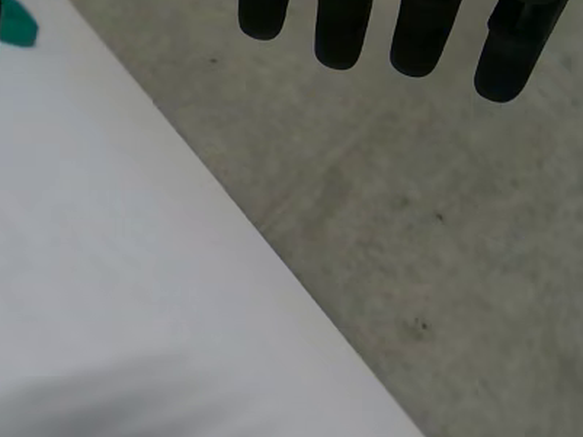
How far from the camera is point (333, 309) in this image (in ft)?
2.181

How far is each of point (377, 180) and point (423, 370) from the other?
21.3cm

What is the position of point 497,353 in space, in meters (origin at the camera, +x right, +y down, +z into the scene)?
(0.207, 0.137, 0.588)

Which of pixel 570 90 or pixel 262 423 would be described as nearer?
pixel 262 423

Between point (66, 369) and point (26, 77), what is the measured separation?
35.3 centimetres

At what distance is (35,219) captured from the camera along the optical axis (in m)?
0.388

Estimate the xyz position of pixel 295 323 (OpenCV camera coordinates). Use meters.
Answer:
(0.004, 0.107, 0.581)

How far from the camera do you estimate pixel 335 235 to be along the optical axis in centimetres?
66.9

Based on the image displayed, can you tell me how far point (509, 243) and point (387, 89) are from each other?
0.210 meters

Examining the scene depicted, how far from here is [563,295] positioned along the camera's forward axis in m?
0.567

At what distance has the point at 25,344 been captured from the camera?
0.300m

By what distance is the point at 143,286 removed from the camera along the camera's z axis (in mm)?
424

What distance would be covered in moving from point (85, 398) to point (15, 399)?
0.133 feet

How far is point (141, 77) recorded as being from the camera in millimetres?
799

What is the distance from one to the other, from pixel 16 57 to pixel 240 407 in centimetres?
41.7

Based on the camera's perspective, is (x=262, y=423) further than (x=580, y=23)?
No

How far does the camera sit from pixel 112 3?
829mm

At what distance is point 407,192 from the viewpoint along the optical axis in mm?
636

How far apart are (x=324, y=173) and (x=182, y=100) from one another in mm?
231

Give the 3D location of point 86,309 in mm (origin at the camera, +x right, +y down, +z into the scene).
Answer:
(-132, 59, 357)

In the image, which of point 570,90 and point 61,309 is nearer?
point 61,309
